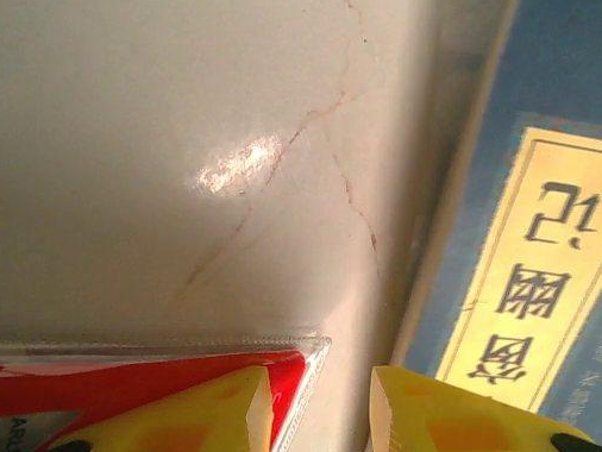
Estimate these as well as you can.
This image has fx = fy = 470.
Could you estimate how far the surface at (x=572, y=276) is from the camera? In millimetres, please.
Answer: 101 millimetres
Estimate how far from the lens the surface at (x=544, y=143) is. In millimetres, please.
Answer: 90 millimetres
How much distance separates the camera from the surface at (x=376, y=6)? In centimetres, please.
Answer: 8 centimetres
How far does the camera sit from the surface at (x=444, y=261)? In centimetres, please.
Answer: 10 centimetres
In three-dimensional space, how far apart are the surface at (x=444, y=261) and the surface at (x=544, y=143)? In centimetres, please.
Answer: 3 centimetres
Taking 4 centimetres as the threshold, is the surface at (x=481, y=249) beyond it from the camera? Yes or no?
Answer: yes
